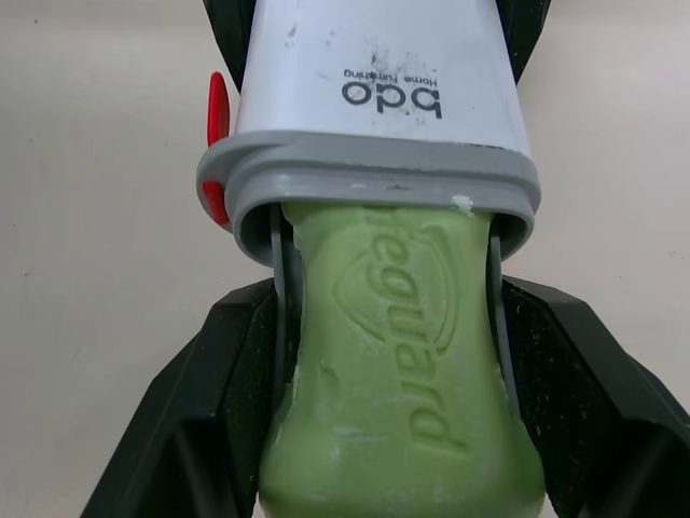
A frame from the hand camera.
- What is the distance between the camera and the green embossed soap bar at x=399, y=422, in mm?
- 67mm.
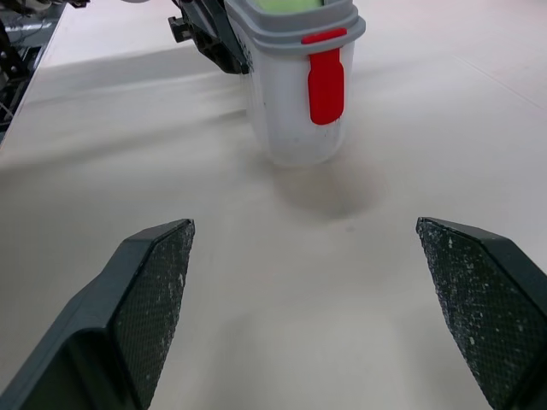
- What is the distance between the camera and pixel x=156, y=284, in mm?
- 72mm.
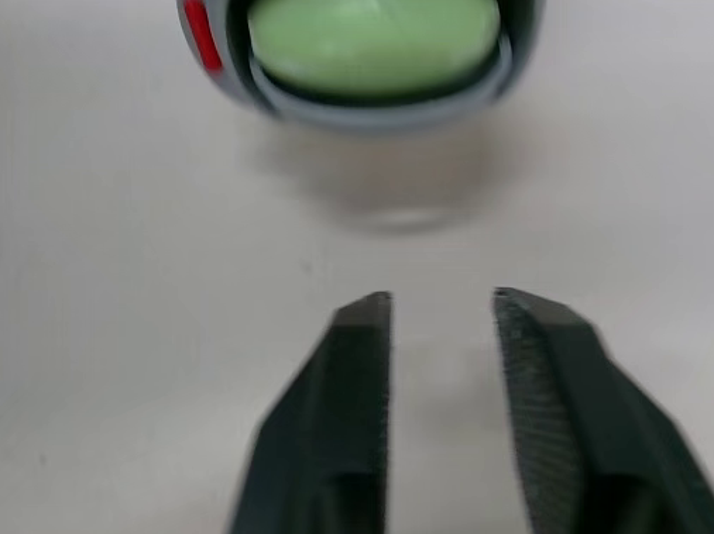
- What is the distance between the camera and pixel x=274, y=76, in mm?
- 102mm.
